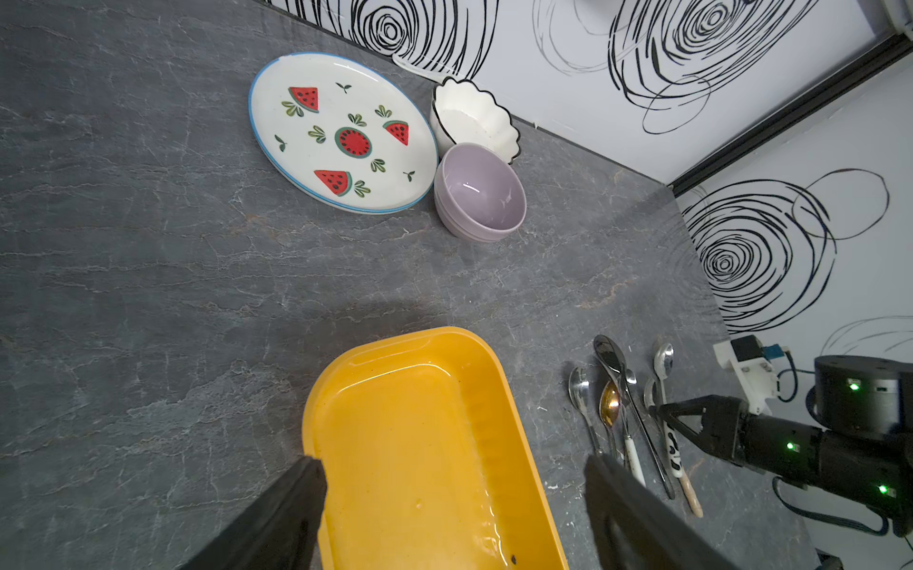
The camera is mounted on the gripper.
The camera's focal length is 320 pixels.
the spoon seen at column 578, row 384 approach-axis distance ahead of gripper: 24 cm
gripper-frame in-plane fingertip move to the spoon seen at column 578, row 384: right 16 cm, then down 19 cm
